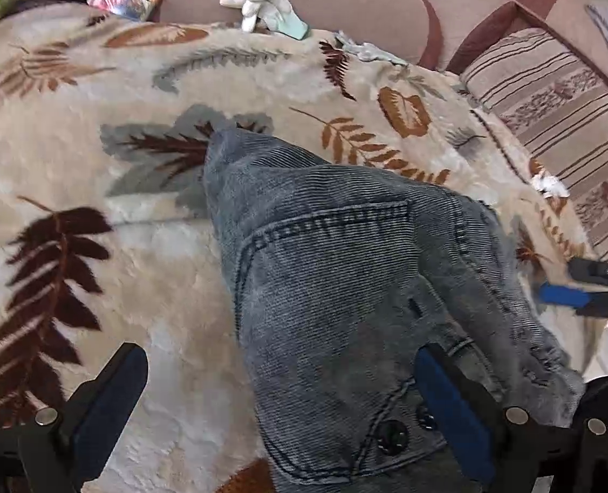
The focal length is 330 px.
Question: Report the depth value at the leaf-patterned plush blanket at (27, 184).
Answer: I'd estimate 0.154 metres.

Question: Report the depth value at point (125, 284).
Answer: I'd estimate 0.148 metres.

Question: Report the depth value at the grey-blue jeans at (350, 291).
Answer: I'd estimate 0.139 metres.

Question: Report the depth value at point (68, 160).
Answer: I'd estimate 0.179 metres.

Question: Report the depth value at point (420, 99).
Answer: I'd estimate 0.509 metres.

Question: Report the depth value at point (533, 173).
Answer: I'd estimate 0.529 metres.

